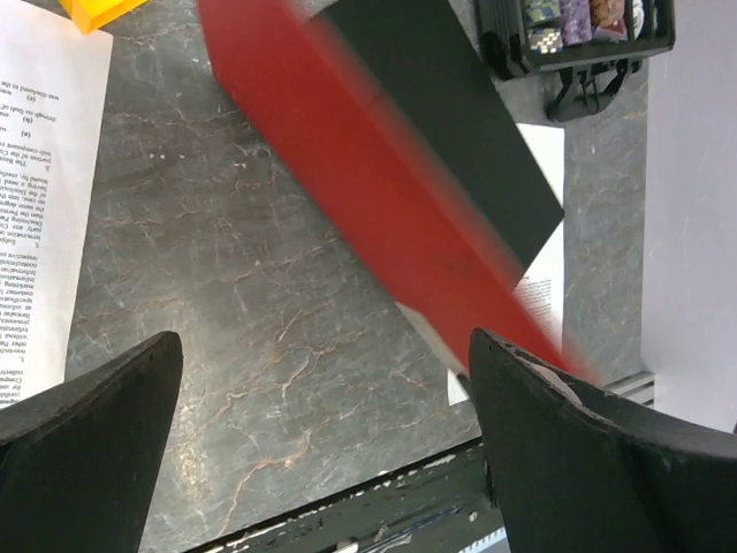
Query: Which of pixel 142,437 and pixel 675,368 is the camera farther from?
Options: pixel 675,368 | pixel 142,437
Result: pixel 675,368
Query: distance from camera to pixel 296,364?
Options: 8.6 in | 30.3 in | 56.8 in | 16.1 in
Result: 16.1 in
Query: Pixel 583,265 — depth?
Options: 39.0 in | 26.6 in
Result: 26.6 in
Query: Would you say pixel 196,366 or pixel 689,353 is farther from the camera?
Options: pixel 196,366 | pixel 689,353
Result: pixel 689,353
